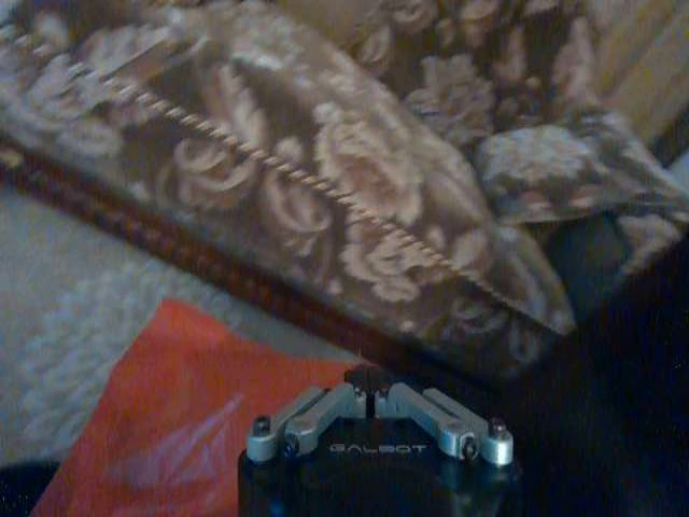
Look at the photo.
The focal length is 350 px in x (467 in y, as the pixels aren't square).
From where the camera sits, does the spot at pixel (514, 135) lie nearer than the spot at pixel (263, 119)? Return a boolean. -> false
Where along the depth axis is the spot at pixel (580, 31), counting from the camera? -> about 46.3 inches
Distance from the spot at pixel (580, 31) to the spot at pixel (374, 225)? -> about 40.3 inches
